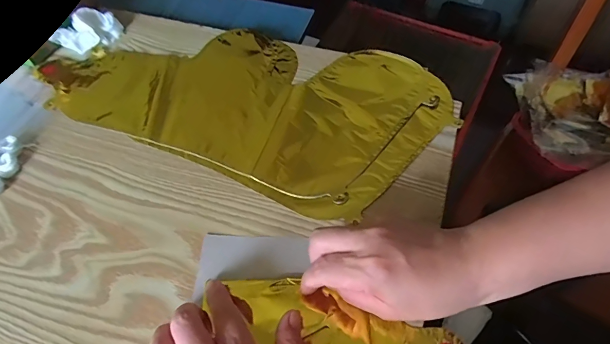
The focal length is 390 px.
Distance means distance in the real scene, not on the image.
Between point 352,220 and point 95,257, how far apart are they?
0.756 feet

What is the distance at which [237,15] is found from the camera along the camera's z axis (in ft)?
1.814

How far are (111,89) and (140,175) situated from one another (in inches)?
5.29

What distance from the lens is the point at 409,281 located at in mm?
249

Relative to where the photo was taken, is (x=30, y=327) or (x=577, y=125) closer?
(x=30, y=327)

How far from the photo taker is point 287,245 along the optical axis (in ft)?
1.105

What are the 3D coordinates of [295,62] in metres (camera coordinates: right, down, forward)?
(-0.011, -0.133, 0.470)

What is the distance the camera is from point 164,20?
0.517 m

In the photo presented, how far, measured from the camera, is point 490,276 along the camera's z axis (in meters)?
0.254

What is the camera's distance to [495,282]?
255mm

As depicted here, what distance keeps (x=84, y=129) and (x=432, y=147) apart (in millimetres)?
370

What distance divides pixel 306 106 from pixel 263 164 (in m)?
0.078

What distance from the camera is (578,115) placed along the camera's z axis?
0.704 metres

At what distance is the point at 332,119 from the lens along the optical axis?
0.405 m

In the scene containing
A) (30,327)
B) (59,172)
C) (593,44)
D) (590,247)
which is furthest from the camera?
(593,44)

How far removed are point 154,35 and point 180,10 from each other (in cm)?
8.3

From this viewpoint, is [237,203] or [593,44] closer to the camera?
[237,203]

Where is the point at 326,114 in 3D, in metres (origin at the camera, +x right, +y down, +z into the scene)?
(0.022, -0.061, 0.407)

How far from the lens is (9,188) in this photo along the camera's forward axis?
0.388 meters

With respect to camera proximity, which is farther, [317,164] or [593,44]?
[593,44]

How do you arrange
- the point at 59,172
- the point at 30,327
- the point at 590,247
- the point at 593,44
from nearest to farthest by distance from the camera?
the point at 590,247, the point at 30,327, the point at 59,172, the point at 593,44

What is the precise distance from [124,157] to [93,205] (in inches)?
2.25

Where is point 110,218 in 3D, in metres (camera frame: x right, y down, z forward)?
(-0.182, 0.043, 0.363)
